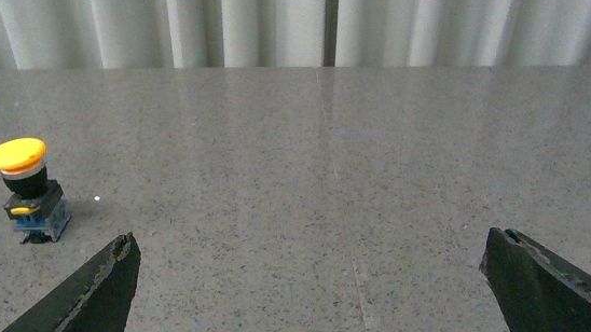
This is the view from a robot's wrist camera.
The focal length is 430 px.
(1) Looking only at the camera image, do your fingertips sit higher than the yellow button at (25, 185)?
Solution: no
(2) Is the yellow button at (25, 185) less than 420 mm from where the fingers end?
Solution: yes
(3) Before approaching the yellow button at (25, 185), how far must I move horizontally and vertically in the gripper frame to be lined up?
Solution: 187 mm left, 114 mm down
